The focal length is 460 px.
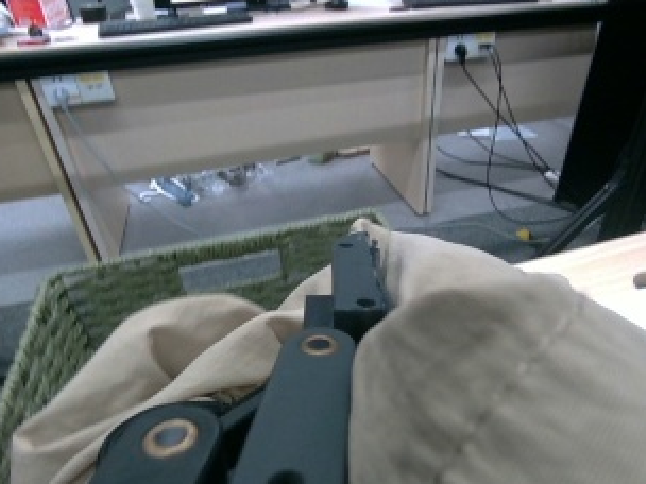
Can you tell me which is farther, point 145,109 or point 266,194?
point 266,194

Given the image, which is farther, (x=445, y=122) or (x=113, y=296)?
(x=445, y=122)

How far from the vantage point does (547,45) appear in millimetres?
1486

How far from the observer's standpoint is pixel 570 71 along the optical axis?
155.9 cm

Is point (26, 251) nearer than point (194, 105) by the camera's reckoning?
No

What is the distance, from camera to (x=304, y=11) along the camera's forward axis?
149.7 cm

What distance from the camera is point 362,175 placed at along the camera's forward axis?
202.6 centimetres

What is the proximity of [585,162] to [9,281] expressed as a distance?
1.906 m

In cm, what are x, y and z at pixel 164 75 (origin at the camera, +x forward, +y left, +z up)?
(128.2, 43.4, 45.9)

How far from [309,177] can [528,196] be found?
0.908 meters

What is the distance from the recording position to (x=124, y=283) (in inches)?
13.78

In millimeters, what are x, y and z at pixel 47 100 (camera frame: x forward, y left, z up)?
(1246, 729, 375)

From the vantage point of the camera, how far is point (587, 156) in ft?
4.378

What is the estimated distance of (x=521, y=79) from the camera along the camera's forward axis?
60.32 inches

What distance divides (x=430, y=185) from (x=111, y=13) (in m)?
1.242

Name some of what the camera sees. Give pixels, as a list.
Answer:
- beige cloth [487, 376]

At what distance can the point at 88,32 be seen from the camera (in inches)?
53.05

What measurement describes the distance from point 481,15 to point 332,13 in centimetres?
61.4
